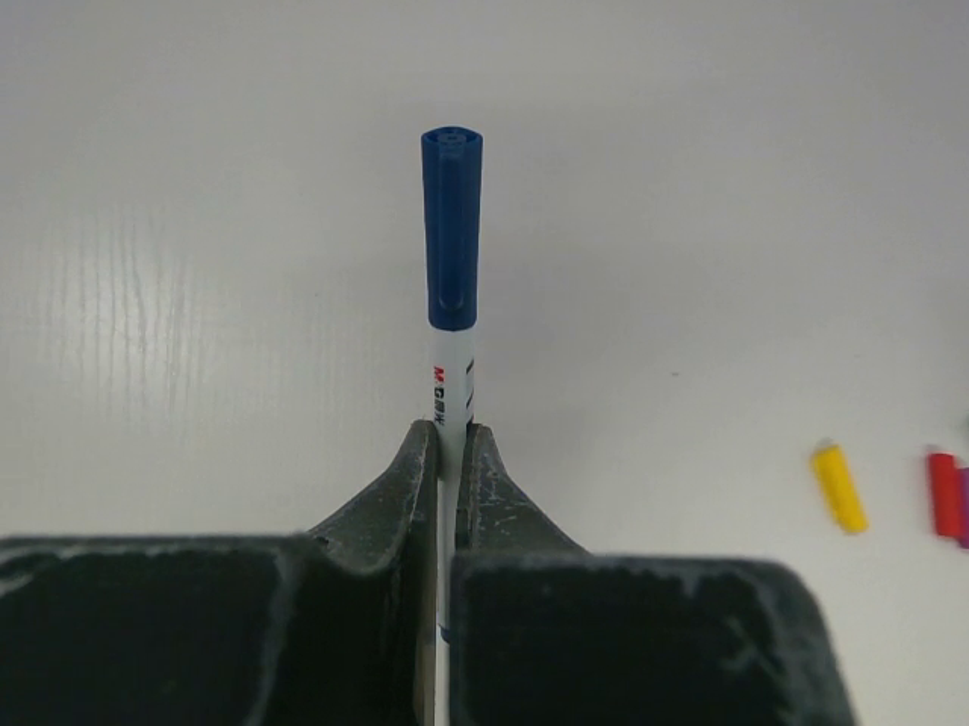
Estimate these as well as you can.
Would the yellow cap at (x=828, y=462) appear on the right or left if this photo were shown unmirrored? Right
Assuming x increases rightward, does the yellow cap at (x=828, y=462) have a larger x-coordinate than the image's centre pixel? Yes
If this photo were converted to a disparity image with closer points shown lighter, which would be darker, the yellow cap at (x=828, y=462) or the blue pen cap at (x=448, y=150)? The yellow cap
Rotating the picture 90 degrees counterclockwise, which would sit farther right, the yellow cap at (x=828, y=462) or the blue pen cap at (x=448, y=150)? The yellow cap
